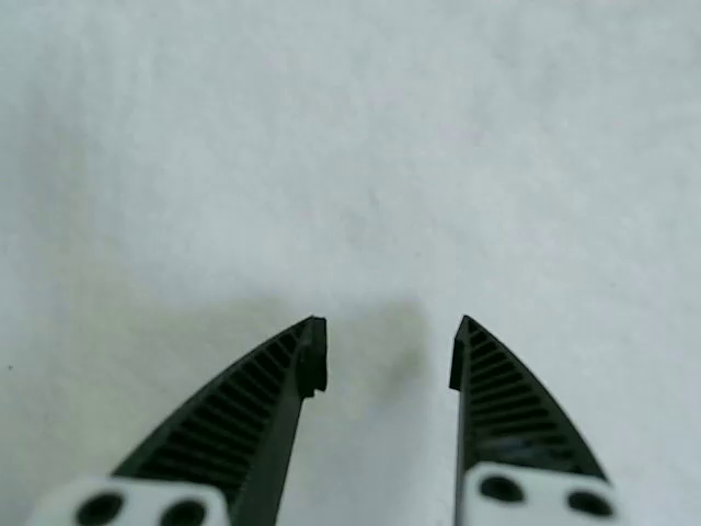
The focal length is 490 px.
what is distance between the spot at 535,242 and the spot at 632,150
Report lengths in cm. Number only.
4.1
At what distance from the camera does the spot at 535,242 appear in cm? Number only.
15.0
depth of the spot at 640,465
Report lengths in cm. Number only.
13.8
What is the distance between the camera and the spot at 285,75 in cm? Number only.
16.4
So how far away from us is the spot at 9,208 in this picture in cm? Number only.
16.4
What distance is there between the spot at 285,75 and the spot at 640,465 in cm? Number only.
15.9
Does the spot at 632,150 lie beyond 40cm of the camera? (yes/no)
no
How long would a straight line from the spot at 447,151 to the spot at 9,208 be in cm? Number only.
14.5
